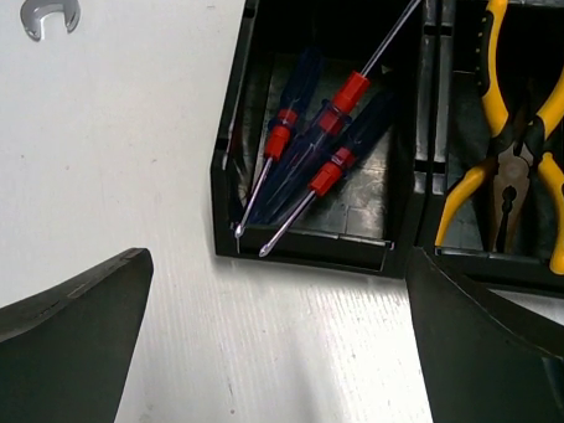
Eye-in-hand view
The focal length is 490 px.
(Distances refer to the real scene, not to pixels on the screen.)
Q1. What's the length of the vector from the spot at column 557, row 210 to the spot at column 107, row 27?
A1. about 36.7 cm

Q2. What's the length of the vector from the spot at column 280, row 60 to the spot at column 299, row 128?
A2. about 7.2 cm

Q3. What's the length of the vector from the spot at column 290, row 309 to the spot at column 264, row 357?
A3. about 3.5 cm

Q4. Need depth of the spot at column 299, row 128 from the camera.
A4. about 33.4 cm

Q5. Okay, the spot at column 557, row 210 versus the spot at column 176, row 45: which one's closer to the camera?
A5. the spot at column 557, row 210

